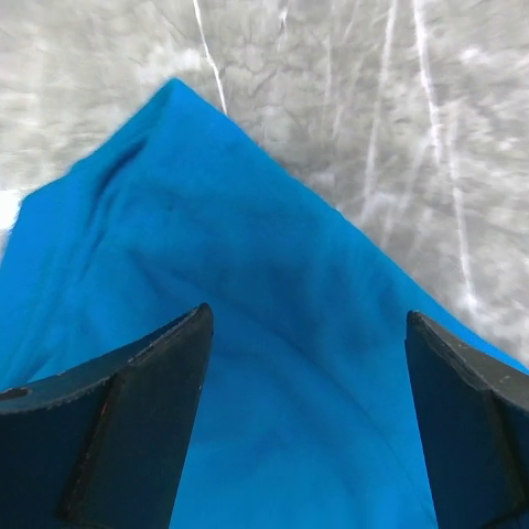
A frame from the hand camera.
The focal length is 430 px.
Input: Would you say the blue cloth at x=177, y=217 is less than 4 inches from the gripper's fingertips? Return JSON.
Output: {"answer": true}
